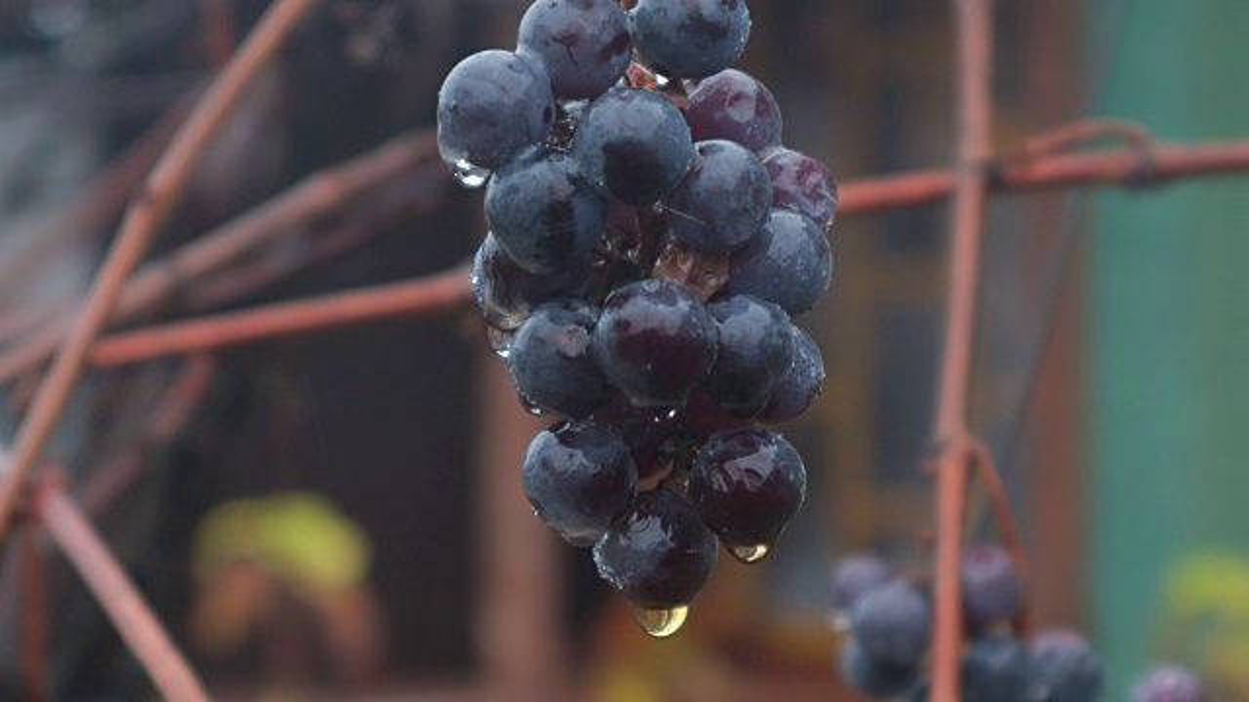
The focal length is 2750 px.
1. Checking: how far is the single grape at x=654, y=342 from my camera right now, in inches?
12 in.
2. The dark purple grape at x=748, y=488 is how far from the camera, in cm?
32 cm.
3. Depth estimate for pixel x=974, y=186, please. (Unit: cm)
47 cm.
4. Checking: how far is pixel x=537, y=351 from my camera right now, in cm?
32 cm.
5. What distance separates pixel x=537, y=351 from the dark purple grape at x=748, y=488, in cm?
3 cm.
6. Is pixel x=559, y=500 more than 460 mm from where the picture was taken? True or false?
False.
